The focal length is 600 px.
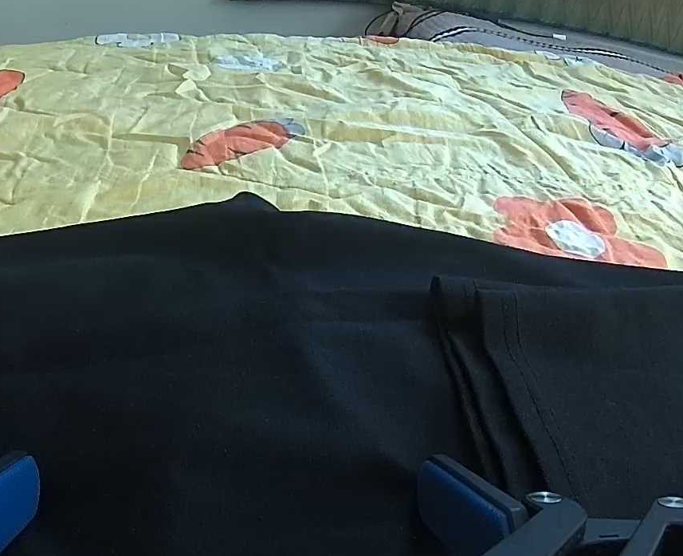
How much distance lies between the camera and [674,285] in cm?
23.5

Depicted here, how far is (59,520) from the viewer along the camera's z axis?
0.395 feet

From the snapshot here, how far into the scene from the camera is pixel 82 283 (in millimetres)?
190

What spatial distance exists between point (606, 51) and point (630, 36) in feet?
1.393

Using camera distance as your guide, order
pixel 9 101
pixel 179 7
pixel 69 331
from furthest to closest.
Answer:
pixel 179 7, pixel 9 101, pixel 69 331

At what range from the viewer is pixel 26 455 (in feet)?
0.392

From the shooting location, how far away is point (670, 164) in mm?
419

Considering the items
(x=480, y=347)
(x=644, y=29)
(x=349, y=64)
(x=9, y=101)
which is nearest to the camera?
(x=480, y=347)

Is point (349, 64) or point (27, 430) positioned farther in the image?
point (349, 64)

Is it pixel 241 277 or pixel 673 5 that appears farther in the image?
pixel 673 5

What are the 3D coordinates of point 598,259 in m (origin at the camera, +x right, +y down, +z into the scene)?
(0.127, -0.011, 0.273)

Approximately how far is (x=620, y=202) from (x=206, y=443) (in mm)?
294

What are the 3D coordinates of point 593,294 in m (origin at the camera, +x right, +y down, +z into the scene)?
(0.097, 0.005, 0.214)

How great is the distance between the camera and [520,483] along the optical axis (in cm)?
14.5

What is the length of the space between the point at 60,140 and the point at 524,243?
28.1 centimetres

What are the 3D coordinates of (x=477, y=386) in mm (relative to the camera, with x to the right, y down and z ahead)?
(42, 32, 174)

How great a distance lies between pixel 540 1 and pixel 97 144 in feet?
4.588

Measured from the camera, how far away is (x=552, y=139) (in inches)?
16.48

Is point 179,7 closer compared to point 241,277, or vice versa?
point 241,277

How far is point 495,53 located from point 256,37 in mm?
307

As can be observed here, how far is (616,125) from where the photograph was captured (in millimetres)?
502

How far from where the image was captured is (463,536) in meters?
0.114

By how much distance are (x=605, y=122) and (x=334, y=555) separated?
50.1 cm
